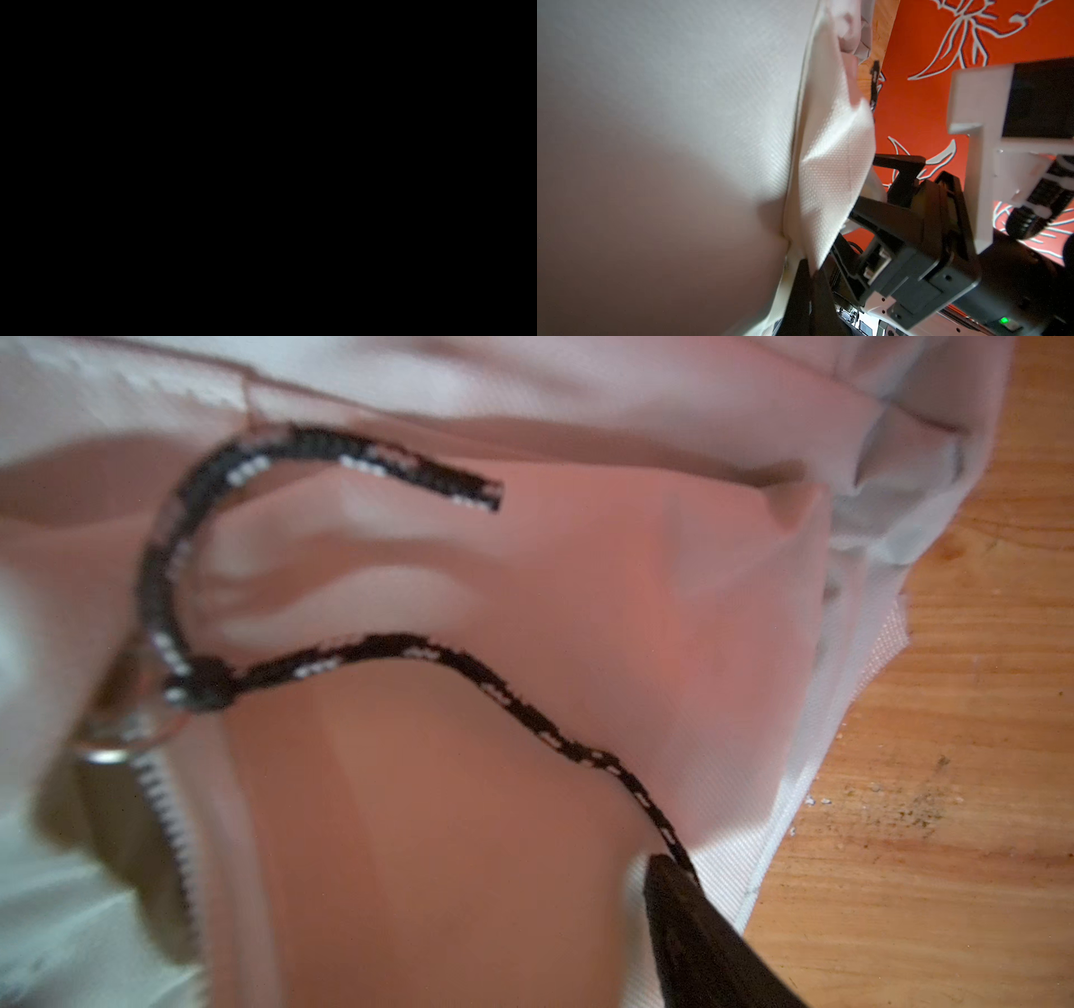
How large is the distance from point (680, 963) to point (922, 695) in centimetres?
14.0

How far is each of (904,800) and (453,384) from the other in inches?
8.35

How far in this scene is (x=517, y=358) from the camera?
7.5 centimetres

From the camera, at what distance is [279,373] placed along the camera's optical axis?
71 millimetres

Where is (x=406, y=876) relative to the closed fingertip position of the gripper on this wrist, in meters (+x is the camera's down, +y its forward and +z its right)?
(0.007, 0.013, -0.032)

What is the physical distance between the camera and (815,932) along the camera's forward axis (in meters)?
0.169

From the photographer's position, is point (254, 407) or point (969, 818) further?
point (969, 818)

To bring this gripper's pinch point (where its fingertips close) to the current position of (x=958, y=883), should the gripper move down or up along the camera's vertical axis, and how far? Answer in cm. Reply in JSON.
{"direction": "down", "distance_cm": 4.0}

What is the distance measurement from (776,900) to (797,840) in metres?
0.030

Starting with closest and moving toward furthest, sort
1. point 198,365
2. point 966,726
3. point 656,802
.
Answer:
point 198,365 < point 656,802 < point 966,726

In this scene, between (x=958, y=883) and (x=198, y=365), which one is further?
(x=958, y=883)

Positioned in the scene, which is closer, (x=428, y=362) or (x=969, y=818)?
(x=428, y=362)

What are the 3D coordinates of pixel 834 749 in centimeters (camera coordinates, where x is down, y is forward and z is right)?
(3.3, 14.6, 12.0)

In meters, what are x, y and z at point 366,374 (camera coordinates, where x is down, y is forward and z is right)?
(-0.052, 0.073, -0.030)

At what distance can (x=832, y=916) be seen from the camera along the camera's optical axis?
0.167 metres

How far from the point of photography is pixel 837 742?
14.5 cm

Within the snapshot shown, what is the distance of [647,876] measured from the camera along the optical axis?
3.73 inches

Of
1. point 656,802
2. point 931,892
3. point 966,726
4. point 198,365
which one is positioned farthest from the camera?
point 931,892

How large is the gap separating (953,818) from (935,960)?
0.073 m

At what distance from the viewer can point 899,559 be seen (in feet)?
0.414

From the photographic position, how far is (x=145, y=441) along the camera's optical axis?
0.229 ft

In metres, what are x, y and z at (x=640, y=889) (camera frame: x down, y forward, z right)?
(0.066, 0.115, 0.035)

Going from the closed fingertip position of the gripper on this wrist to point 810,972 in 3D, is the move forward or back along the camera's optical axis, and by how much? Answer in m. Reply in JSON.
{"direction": "forward", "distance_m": 0.081}

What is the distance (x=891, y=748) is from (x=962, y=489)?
87 millimetres

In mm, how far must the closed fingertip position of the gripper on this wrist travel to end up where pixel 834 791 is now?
137

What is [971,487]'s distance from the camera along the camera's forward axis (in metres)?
0.107
